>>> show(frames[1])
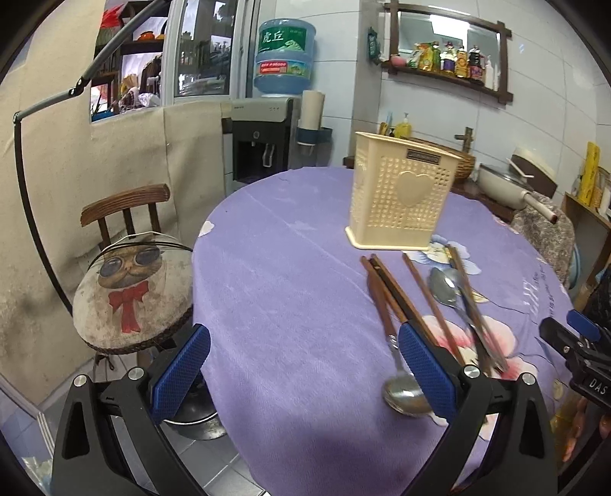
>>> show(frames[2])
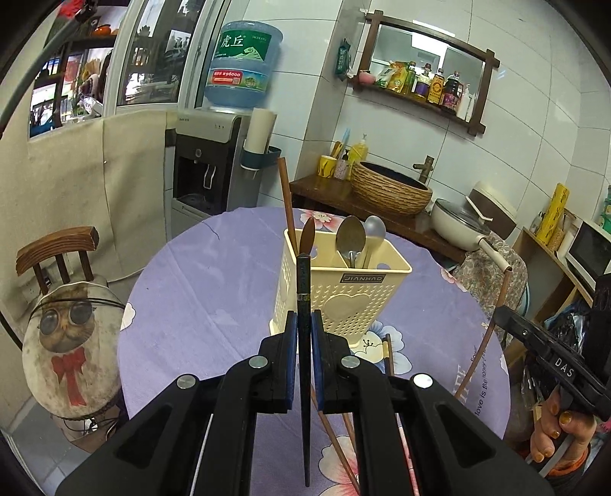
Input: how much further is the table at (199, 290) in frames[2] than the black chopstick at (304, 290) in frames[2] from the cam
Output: 9.2 inches
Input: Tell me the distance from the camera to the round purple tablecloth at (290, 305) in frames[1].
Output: 8.9 inches
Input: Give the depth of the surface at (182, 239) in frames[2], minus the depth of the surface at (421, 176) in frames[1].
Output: 7.0 inches
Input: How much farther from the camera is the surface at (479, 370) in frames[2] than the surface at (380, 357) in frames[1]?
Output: 5.4 inches
